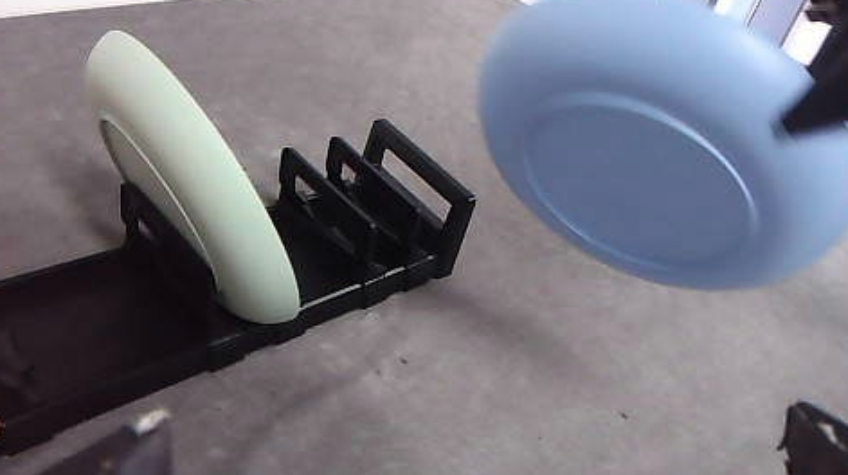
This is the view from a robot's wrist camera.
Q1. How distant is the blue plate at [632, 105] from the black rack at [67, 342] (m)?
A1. 0.374 m

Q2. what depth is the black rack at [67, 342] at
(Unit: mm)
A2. 505 mm

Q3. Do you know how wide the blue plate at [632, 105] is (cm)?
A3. 18.0 cm

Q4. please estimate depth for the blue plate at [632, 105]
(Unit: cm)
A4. 35.4 cm

